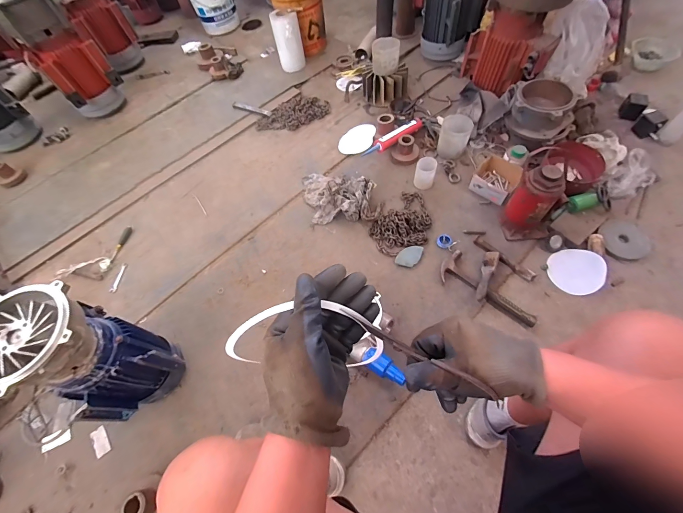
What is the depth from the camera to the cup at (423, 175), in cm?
122.1
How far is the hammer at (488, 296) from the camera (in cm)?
99.6
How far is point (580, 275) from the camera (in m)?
0.991
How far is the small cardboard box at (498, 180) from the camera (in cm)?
119.2
